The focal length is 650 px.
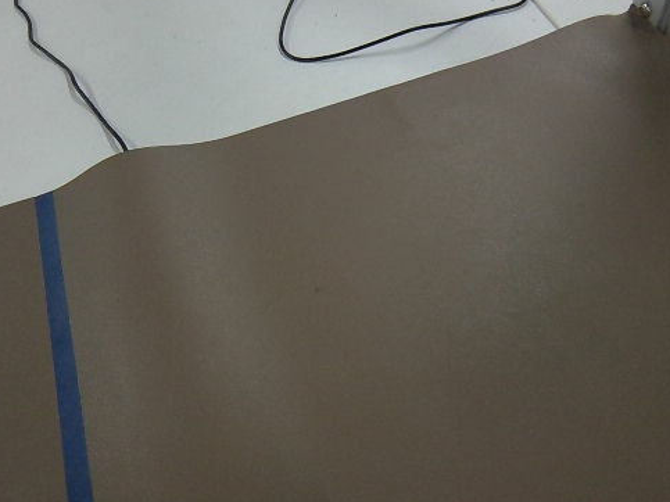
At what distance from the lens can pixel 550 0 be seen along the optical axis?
58.3cm

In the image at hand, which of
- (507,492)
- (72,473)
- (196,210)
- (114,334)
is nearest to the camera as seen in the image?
(507,492)

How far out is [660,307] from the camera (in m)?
0.285

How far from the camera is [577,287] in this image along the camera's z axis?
0.295 meters

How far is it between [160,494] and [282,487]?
0.050 m

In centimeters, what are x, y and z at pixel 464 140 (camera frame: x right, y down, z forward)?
(7.1, -6.1, 35.3)

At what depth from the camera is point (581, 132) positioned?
34.9 centimetres

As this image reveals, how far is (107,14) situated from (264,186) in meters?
0.382

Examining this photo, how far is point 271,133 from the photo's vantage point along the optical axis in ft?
1.216

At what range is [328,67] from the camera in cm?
55.8

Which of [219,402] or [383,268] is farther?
[383,268]

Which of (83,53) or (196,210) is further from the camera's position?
(83,53)

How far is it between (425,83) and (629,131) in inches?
4.62

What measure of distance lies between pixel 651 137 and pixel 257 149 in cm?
21.5

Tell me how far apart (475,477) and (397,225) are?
129 millimetres

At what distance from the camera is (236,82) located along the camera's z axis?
55.7 cm

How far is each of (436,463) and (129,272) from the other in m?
0.175

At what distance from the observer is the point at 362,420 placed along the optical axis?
270mm

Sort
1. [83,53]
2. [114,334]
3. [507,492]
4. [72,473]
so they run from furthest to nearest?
1. [83,53]
2. [114,334]
3. [72,473]
4. [507,492]

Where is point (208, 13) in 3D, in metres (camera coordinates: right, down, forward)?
(-0.118, -0.223, 0.615)

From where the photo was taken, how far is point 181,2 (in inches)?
24.77

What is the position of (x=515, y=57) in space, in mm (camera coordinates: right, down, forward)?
(109, -117, 387)

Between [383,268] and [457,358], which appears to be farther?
[383,268]
